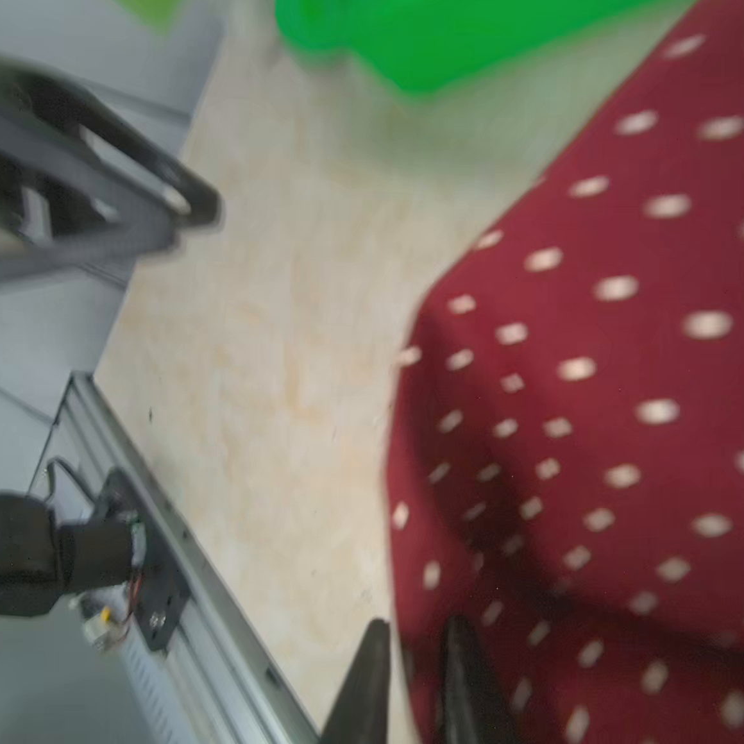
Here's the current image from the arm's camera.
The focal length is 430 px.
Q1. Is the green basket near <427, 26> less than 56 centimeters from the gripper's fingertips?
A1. yes

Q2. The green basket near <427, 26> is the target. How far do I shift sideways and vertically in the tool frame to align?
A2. left by 0.1 centimeters, up by 14.1 centimeters

